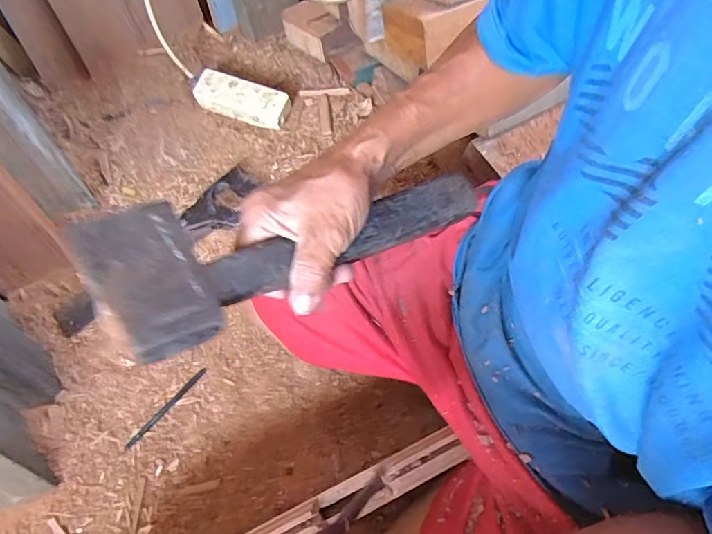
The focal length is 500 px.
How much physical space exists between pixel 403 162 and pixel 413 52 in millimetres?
344

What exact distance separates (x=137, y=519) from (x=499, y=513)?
452 millimetres

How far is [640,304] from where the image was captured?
28.3 centimetres

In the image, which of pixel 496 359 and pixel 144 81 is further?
pixel 144 81

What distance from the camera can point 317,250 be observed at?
35.2 centimetres

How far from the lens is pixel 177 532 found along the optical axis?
24.85 inches

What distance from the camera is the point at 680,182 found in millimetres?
227

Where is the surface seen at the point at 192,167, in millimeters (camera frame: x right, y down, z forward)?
(-267, -161, 819)

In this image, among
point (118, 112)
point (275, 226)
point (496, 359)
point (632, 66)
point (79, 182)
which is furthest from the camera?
point (118, 112)

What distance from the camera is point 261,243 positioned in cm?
36.7

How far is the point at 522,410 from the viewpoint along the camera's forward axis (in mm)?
422

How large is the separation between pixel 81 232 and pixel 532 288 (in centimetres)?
31.2

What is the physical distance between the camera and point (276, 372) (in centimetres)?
69.3

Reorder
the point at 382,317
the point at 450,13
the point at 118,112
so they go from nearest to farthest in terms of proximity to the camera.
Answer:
the point at 382,317, the point at 450,13, the point at 118,112

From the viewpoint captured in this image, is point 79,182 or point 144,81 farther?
point 144,81

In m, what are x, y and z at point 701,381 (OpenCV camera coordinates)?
(0.177, 0.059, 0.258)

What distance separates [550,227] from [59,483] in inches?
25.46

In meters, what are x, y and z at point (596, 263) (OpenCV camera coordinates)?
(0.134, -0.002, 0.282)

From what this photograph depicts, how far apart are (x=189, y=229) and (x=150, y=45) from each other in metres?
0.375

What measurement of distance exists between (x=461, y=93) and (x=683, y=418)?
10.66 inches

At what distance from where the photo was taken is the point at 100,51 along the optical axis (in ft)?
2.842

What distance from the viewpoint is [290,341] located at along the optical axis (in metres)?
0.624

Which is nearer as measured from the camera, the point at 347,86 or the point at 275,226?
the point at 275,226
